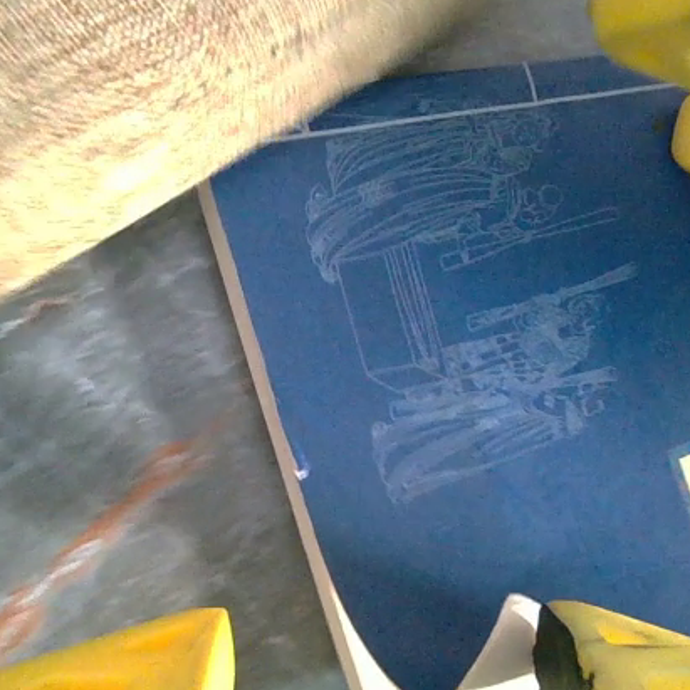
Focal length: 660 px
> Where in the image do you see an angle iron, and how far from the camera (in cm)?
I don't see the angle iron anywhere in the frame.
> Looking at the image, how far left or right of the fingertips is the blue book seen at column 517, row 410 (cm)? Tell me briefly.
For the blue book seen at column 517, row 410: 2.5 centimetres right.
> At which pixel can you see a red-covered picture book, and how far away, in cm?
No red-covered picture book in view, so I can't say.
